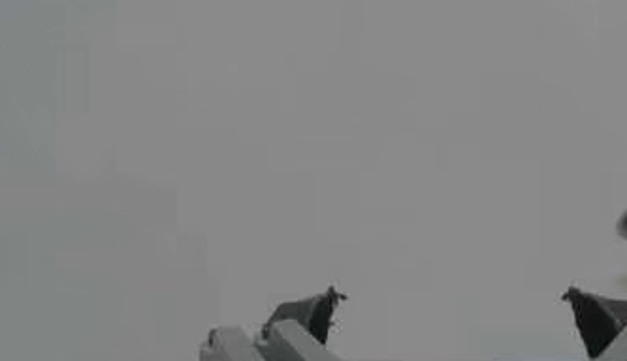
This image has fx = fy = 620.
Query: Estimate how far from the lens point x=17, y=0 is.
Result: Approx. 26.6 in.
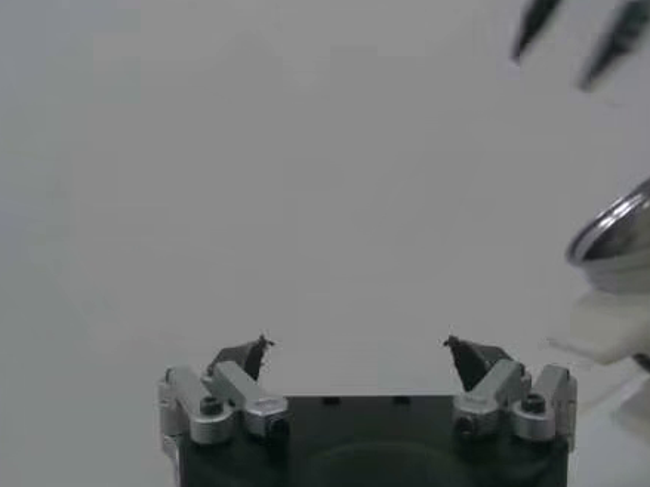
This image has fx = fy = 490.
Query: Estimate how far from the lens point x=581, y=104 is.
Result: Approx. 23.3 in.
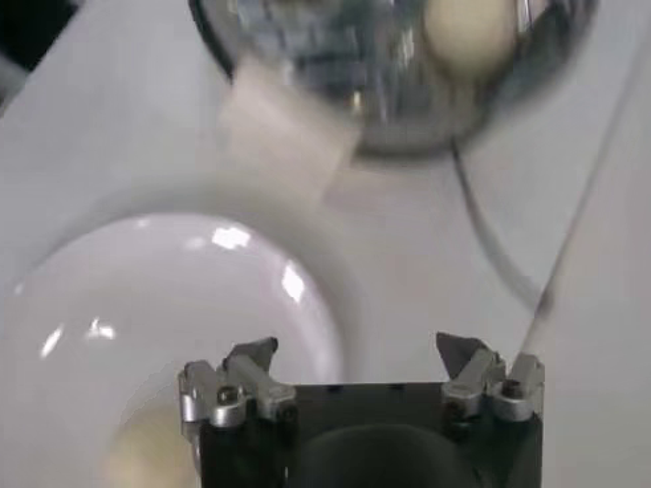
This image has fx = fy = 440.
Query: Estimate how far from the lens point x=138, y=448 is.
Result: Approx. 15.9 in.
